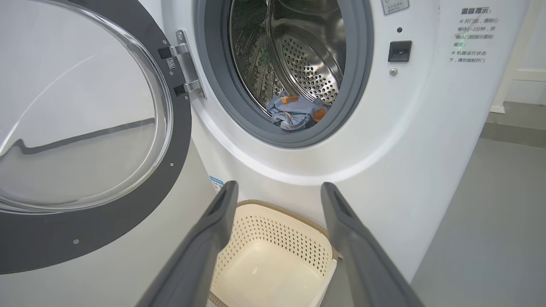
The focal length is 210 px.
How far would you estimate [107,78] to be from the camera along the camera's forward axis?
1.159 ft

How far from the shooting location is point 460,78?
0.192 m

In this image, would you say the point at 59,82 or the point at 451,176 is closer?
the point at 451,176

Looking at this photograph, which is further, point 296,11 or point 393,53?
point 296,11

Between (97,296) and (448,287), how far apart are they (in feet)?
2.583

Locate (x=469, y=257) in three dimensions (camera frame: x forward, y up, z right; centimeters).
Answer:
(43.5, -23.4, 43.1)

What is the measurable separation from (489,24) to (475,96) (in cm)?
6.3

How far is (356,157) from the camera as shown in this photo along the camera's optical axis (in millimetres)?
318

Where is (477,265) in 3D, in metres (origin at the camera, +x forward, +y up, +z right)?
(0.419, -0.243, 0.436)

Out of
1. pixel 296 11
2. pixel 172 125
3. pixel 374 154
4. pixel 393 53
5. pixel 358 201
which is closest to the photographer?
pixel 393 53

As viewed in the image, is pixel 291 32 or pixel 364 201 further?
pixel 291 32

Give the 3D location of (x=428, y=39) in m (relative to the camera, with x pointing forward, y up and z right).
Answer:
(0.199, 0.111, 0.154)

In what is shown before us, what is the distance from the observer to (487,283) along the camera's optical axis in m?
0.387

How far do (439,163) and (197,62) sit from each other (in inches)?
17.66

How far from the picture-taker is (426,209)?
281 millimetres

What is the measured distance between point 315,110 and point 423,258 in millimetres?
318

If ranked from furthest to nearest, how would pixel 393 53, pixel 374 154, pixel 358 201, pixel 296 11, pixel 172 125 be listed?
pixel 296 11 > pixel 172 125 > pixel 358 201 > pixel 374 154 > pixel 393 53

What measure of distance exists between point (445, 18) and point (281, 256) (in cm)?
53.2

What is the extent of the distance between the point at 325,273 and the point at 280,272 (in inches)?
4.49

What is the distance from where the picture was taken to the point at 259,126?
0.438 m

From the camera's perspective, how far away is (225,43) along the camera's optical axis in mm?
422

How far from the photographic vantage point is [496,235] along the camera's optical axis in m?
0.462

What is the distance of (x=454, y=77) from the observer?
194 mm
